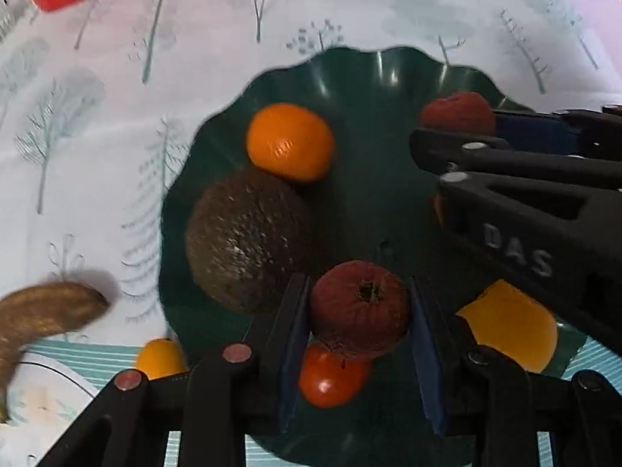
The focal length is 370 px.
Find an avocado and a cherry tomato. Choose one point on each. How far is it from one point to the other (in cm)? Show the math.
Avocado: pixel (247, 229), depth ≈ 14.0 cm
Cherry tomato: pixel (331, 379), depth ≈ 14.6 cm
Offset across the image ≈ 7.5 cm
Depth offset = 14.6 - 14.0 = 0.6 cm
Distance = sqrt(offset across the image^2 + depth offset^2) = sqrt(7.5^2 + 0.6^2) = 7.5 cm
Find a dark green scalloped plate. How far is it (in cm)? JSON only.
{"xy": [374, 212], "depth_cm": 19.9}
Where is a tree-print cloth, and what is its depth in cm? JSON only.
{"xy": [101, 85], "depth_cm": 22.8}
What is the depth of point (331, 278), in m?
0.11
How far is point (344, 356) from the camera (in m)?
0.11
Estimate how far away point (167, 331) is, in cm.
17.5
